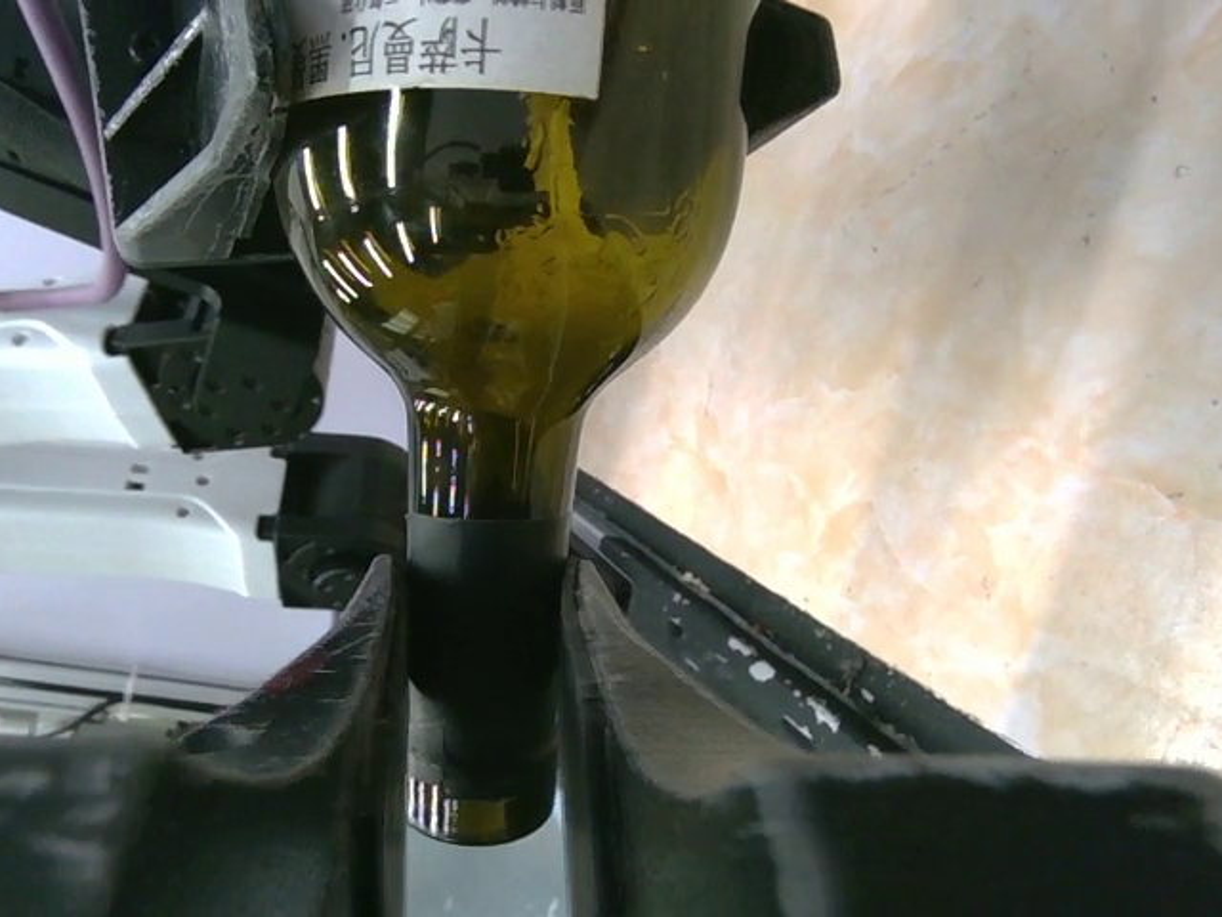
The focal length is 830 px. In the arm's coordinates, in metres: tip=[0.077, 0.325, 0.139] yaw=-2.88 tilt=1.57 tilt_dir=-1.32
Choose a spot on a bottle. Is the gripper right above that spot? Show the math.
Bottle: at (510, 218)
Spot straight below the gripper: (1032, 695)
Gap right in the picture: about 0.063 m, ignoring height (the point only appears left of the landing spot because of the viewpoint)
Gap up in the picture: about 0.009 m
Picture right, in the arm's axes = (cos(yaw), sin(yaw)) = (cos(-2.88), sin(-2.88)) = (-0.966, -0.259)
Picture up, in the arm's axes = (-sin(yaw), cos(yaw)) = (0.259, -0.966)
Move = gap right * picture right + gap up * picture up = 0.063 * (-0.966, -0.259) + 0.009 * (0.259, -0.966) = (-0.059, -0.025) m
Target = tip + move = (0.077, 0.325) + (-0.059, -0.025) = (0.018, 0.300) m
Length of the move = sqrt((-0.059)^2 + (-0.025)^2) = 0.064 m
Lined up (within 0.02 m)? 0.064 >= 0.02, so no
